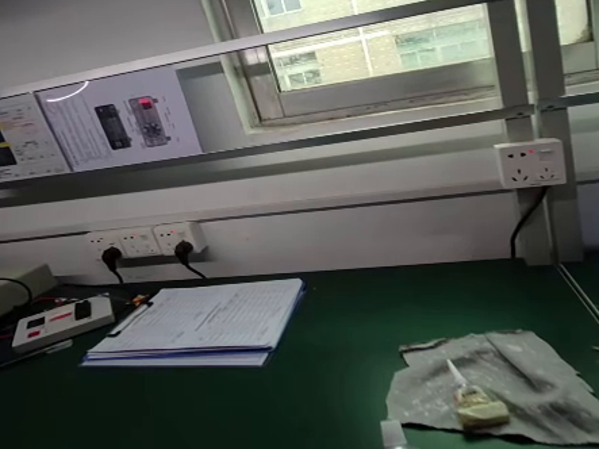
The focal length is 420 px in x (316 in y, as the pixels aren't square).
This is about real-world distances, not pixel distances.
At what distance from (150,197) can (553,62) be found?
0.806 metres

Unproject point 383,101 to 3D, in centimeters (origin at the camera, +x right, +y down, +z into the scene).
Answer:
(16.2, -31.0, 76.3)

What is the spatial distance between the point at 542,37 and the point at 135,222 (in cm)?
88.2

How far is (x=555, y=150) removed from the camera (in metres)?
0.563

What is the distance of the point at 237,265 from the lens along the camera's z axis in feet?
3.114

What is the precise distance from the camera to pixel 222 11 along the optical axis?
2.395ft

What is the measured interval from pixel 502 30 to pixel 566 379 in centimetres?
57.4

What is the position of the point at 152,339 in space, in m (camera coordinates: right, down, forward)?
(-0.229, 0.234, 0.737)

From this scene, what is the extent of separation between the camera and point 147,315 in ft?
2.748

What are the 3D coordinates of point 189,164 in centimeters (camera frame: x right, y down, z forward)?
(-21.0, -15.4, 81.3)

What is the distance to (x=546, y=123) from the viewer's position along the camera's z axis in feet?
1.922

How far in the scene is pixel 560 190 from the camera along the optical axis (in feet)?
2.065

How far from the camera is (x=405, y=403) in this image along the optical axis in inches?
19.58

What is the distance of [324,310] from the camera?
1103 mm

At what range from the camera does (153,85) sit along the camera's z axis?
0.713m

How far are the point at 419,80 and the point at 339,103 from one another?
16.9cm
